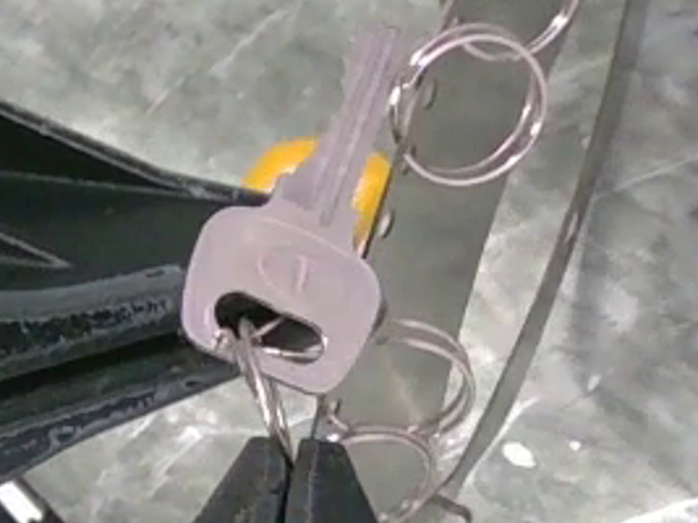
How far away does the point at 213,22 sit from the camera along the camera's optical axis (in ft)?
0.99

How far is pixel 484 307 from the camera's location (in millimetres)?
286

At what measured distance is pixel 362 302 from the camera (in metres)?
0.14

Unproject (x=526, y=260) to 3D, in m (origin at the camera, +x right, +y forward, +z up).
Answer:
(0.043, 0.279, 0.000)

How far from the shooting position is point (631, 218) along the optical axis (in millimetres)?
266

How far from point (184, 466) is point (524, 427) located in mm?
108

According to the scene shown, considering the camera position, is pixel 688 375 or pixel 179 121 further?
pixel 179 121

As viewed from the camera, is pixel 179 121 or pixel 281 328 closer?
pixel 281 328

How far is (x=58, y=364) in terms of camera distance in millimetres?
143

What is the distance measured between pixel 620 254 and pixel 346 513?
0.17 meters

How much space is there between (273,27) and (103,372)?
167mm

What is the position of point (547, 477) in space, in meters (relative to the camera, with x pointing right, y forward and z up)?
(0.051, 0.289, -0.055)

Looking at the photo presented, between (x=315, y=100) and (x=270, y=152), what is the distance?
0.02 meters

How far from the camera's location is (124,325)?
5.57 inches

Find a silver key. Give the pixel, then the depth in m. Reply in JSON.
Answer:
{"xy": [288, 286], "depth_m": 0.141}

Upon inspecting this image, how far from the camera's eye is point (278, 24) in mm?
293

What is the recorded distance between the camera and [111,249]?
0.15 m

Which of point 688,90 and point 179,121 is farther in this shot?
point 179,121
